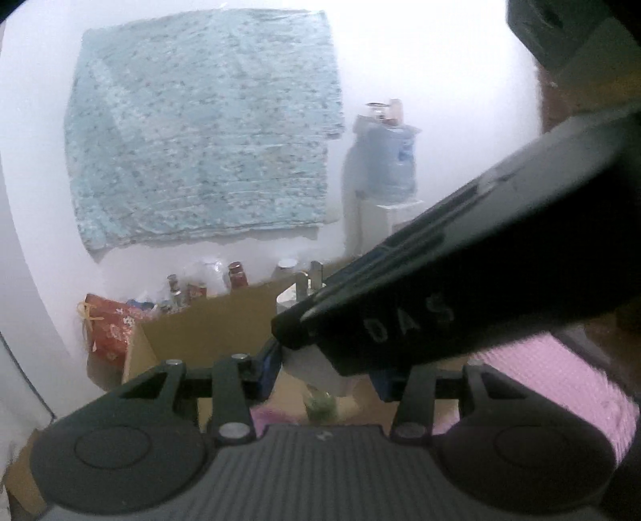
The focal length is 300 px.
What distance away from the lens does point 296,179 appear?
1423 millimetres

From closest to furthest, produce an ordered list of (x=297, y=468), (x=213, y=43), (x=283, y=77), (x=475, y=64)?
(x=297, y=468), (x=213, y=43), (x=283, y=77), (x=475, y=64)

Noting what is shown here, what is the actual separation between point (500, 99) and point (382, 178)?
4.652ft

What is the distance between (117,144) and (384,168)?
127.0 cm

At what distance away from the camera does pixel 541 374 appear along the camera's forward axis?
1.053ft

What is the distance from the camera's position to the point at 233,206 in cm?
134.5

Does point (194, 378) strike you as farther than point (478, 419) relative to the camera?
Yes

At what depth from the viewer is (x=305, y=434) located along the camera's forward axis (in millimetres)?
61

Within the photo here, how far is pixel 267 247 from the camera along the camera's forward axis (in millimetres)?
1510

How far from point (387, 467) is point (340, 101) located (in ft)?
5.25

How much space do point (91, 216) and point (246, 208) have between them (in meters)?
0.77

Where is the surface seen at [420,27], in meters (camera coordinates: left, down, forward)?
(-0.599, -1.513, 1.297)

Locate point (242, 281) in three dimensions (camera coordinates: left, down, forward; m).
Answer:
(0.384, 0.036, 1.409)

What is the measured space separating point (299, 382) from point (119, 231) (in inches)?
49.07

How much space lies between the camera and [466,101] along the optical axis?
1.62 metres

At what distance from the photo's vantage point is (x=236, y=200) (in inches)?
52.81

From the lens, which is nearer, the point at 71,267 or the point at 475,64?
the point at 71,267

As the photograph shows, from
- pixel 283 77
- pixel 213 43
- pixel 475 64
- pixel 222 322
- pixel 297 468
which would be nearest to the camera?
pixel 297 468

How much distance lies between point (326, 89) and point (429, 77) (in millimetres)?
703

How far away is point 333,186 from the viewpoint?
5.013 ft

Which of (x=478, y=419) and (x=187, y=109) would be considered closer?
(x=478, y=419)

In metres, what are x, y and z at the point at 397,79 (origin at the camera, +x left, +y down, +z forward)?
(-0.424, -1.098, 1.404)

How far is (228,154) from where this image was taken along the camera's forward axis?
1.25 metres
